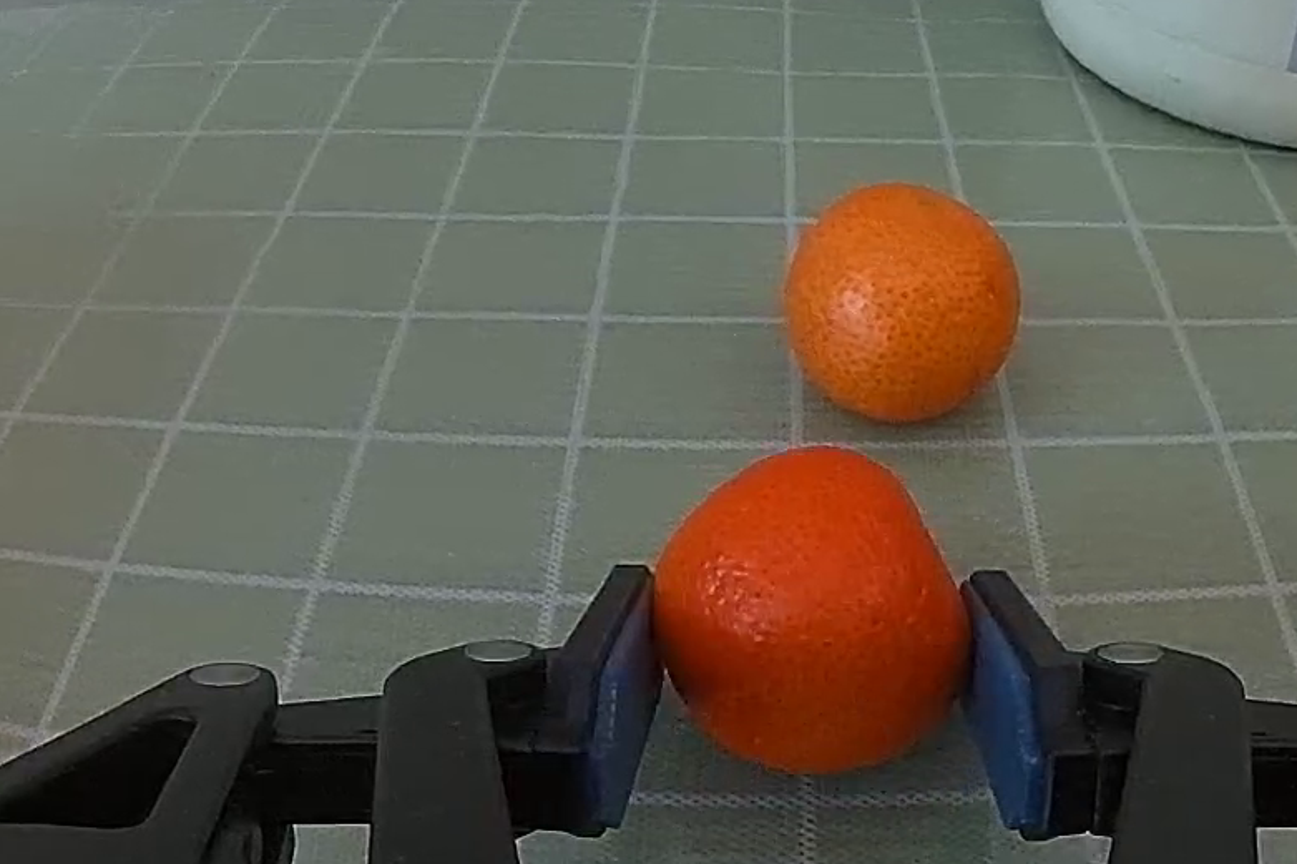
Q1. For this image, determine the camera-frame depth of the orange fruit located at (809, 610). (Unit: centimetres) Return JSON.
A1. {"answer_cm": 12.6}

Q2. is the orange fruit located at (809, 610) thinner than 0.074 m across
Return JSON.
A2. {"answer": true}

